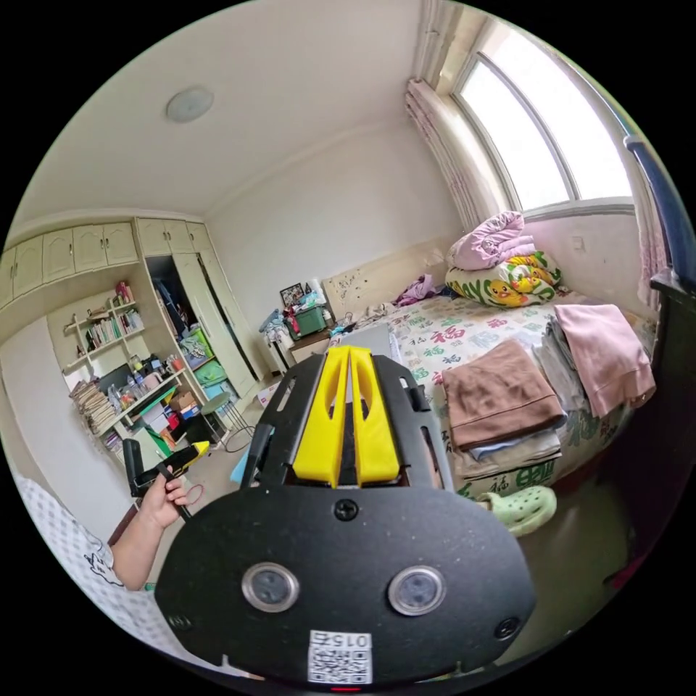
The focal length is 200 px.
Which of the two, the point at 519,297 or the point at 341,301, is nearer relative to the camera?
the point at 519,297

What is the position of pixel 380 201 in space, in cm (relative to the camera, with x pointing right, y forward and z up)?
(42.0, 223.0, 198.4)

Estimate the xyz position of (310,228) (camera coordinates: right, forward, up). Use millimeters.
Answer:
(-528, 2496, 1711)

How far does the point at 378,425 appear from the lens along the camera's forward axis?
0.236ft

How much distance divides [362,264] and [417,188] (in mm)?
1309

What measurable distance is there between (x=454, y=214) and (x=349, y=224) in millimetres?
1429

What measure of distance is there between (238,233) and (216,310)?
125.8 centimetres

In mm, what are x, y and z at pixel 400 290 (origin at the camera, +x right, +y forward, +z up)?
(690, 2610, 838)

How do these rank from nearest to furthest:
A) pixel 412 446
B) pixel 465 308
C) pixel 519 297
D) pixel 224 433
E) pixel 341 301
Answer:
pixel 412 446
pixel 519 297
pixel 465 308
pixel 224 433
pixel 341 301

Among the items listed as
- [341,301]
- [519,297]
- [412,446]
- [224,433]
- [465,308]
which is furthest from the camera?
[341,301]

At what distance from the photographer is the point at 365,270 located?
8.538 ft

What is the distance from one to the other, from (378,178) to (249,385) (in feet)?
11.368

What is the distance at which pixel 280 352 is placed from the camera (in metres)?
2.670

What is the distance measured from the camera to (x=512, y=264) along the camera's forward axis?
1041 mm

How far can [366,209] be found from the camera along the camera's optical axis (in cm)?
230.2

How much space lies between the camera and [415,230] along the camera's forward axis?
2318mm

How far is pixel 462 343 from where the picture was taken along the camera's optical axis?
1.071m

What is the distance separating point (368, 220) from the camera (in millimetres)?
2356

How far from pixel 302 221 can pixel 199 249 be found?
168.1cm

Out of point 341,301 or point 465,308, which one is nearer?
point 465,308

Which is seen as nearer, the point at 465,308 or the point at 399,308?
the point at 465,308

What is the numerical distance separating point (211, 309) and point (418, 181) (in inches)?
132.58

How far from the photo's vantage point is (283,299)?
9.601ft
